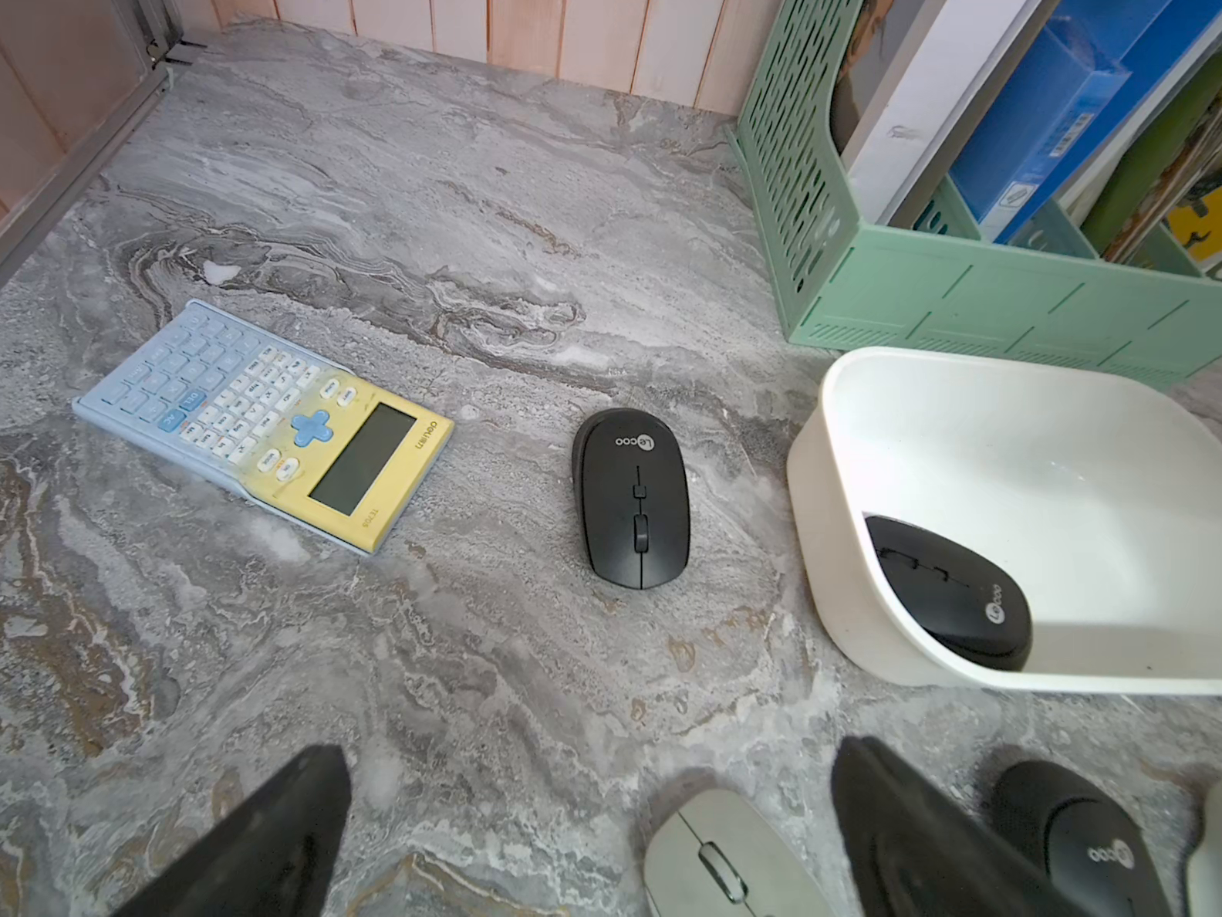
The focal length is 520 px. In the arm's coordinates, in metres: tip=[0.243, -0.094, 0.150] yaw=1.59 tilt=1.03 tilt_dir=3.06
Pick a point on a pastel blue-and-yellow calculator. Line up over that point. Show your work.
Pastel blue-and-yellow calculator: pixel (220, 397)
Going straight down, the gripper lands at: (534, 786)
Offset right in the image ≈ -0.165 m
Offset up in the image ≈ 0.156 m
Image right, in the arm's axes = (cos(yaw), sin(yaw)) = (cos(1.59), sin(1.59)) = (-0.019, 1.000)
Image up, in the arm's axes = (-sin(yaw), cos(yaw)) = (-1.000, -0.019)
Move = offset right × image right + offset up × image up = -0.165 × (-0.019, 1.000) + 0.156 × (-1.000, -0.019) = (-0.153, -0.168) m
Target = tip + move = (0.243, -0.094) + (-0.153, -0.168) = (0.090, -0.262) m
Length of the move = √((-0.153)² + (-0.168)²) = 0.227 m
Lined up to begin with (within 0.02 m)? 0.227 ≥ 0.02, so no
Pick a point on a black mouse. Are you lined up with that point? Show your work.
Black mouse: pixel (626, 451)
Going straight down, the gripper lands at: (534, 786)
Offset right in the image ≈ 0.038 m
Offset up in the image ≈ 0.136 m
Image right, in the arm's axes = (cos(yaw), sin(yaw)) = (cos(1.59), sin(1.59)) = (-0.019, 1.000)
Image up, in the arm's axes = (-sin(yaw), cos(yaw)) = (-1.000, -0.019)
Move = offset right × image right + offset up × image up = 0.038 × (-0.019, 1.000) + 0.136 × (-1.000, -0.019) = (-0.137, 0.035) m
Target = tip + move = (0.243, -0.094) + (-0.137, 0.035) = (0.106, -0.059) m
Length of the move = √((-0.137)² + 0.035²) = 0.141 m
Lined up (within 0.02 m)? 0.141 ≥ 0.02, so no
